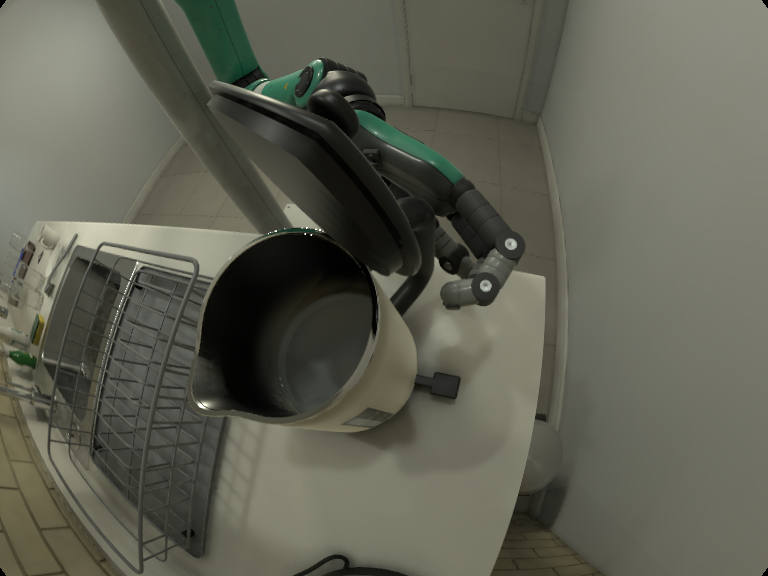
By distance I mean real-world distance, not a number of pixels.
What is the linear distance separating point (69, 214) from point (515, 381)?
2919 millimetres

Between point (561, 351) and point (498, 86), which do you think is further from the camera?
point (498, 86)

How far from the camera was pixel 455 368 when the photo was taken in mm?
316

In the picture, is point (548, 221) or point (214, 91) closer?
point (214, 91)

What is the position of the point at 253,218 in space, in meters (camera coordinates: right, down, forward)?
(-0.424, -0.226, 0.846)

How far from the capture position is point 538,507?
79.5cm

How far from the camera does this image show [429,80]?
5.469 feet

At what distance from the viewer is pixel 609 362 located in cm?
70.0

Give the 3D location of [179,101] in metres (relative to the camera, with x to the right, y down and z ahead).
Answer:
(-0.451, -0.412, 0.422)

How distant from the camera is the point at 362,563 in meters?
0.229

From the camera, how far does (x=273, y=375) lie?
271 millimetres

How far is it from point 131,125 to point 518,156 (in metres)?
3.245

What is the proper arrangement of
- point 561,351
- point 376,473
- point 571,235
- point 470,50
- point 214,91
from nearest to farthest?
point 214,91, point 376,473, point 561,351, point 571,235, point 470,50

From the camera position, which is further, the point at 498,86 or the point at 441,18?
the point at 498,86

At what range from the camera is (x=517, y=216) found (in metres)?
1.424

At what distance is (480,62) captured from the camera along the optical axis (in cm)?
142.3

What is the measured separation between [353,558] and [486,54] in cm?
227.9

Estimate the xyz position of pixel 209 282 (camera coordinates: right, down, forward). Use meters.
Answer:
(-0.273, -0.009, 0.391)

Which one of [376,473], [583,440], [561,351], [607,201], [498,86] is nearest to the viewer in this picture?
[376,473]

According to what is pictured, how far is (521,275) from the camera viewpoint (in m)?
0.350

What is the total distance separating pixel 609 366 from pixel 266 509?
972 mm

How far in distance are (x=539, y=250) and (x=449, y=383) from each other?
1313 millimetres

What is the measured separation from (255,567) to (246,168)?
88.1cm
